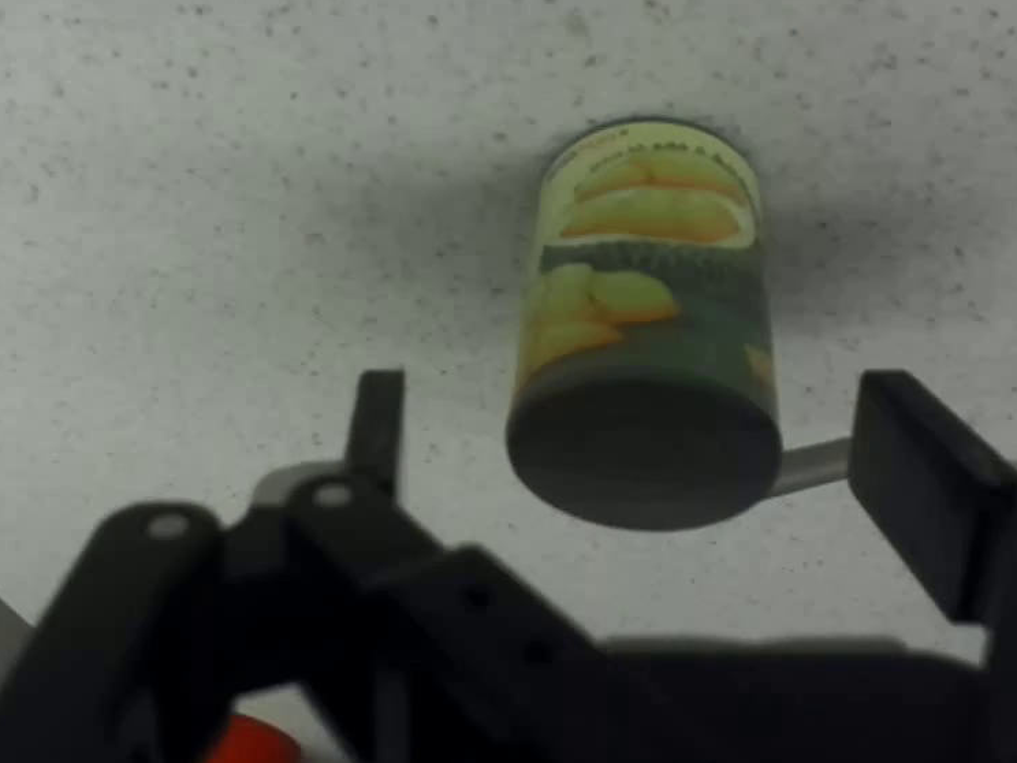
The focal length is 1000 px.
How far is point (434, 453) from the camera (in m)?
0.280
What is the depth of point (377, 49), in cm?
18.2
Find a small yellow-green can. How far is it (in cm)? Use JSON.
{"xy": [641, 434], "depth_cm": 15.1}
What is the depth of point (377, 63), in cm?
18.4
